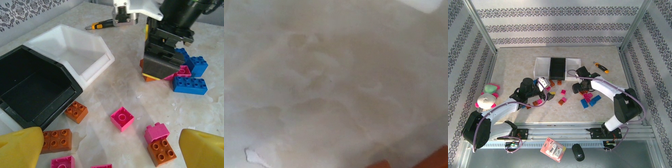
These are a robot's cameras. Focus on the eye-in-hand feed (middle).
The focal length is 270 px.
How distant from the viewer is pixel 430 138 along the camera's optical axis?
0.142 metres

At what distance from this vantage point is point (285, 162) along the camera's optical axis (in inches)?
5.70

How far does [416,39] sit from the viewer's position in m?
0.141

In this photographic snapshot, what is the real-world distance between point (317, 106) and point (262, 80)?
3.2cm

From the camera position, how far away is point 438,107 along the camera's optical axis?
0.463 feet

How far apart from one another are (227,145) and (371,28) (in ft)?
0.326

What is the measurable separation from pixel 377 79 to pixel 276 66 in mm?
54

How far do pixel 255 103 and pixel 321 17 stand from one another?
0.057 meters

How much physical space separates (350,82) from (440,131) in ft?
0.182

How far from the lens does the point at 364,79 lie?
0.142 metres

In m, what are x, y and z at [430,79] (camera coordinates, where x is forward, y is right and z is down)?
(0.141, 0.050, -0.003)

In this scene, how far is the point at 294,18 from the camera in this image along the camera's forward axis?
0.143m

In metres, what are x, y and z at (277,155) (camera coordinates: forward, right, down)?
(0.145, -0.032, 0.039)

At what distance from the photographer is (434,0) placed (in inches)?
4.24

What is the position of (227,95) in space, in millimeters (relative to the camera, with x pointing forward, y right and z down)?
(145, -57, 6)

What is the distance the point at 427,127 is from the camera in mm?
142

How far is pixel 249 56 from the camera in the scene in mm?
144

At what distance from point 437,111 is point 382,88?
3.3 cm
